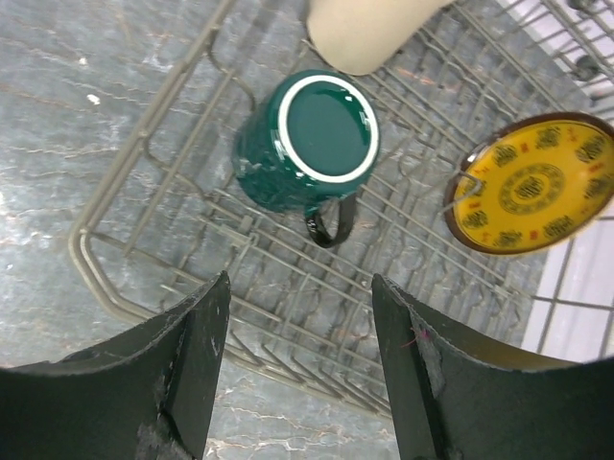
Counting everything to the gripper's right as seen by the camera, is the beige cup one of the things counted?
yes
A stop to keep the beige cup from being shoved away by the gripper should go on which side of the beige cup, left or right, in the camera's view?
right
